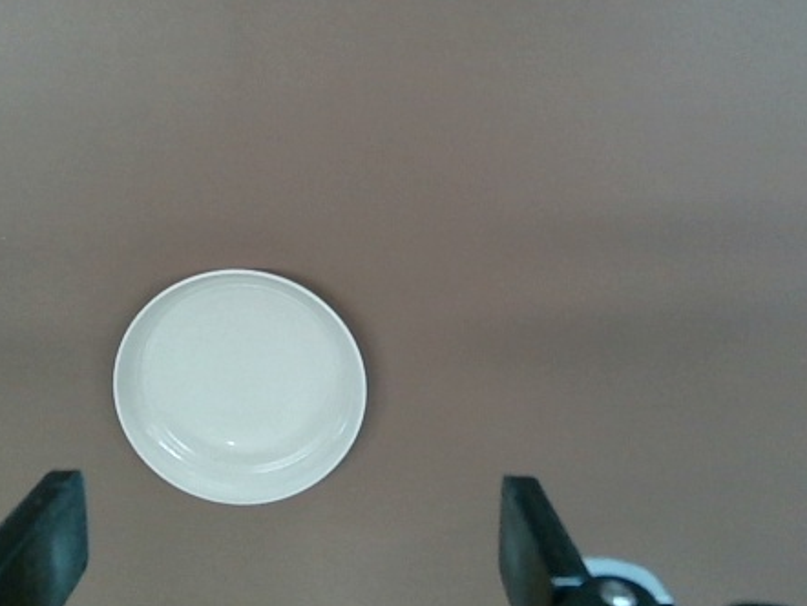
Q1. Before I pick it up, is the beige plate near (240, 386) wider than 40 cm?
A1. No

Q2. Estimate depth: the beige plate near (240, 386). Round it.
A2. Approx. 0.57 m

